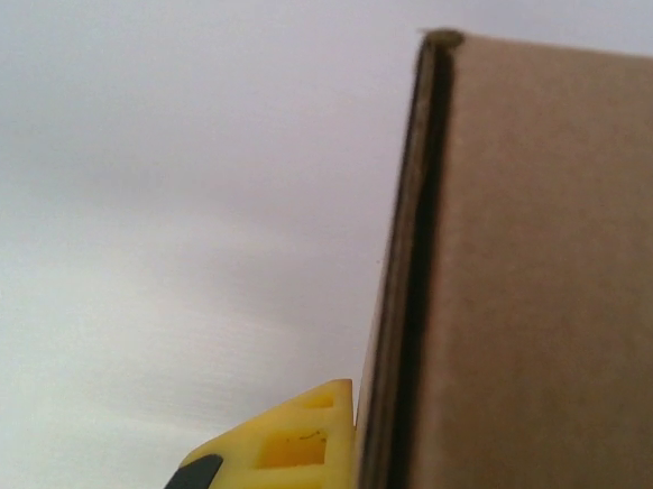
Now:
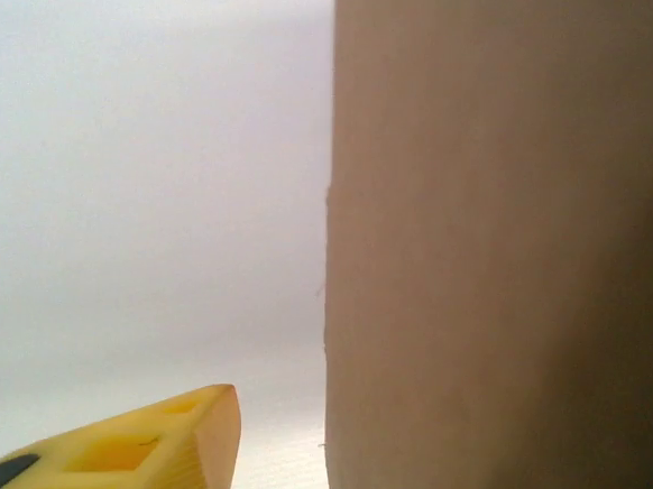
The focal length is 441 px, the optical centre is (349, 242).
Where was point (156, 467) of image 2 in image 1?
on the gripper
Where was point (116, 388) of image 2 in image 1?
[233, 249]
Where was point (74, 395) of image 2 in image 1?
[188, 239]
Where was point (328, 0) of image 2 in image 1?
out of view
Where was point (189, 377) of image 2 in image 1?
[313, 269]
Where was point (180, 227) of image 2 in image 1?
[352, 100]
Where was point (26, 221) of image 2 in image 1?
[187, 20]
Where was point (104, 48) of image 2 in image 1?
out of view
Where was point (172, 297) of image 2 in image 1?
[321, 175]
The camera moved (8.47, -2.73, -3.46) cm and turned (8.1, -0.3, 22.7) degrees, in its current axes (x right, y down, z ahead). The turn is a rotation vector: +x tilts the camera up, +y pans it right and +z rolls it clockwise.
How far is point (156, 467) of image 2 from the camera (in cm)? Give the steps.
In image 1: it moves with the camera, so can't triangulate
Depth ≈ 6.2 cm
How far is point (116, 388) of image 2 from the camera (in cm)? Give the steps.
In image 1: (233, 249)
Lens distortion: small
Corrected for the turn = (233, 249) rotated by (-8.1, 0.3, -22.7) degrees = (257, 355)
Disparity in x = 257 - 116 = 141 px
Pixels from centre = 257 - 349 = -92 px
Depth = (focal length × move right - pixels from centre × move ahead) / disparity = (441 × 8.47 - (-92) × (-3.46)) / 141 = (3735.27 - 318.32) / 141 = 3416.95 / 141 = 24.2 cm
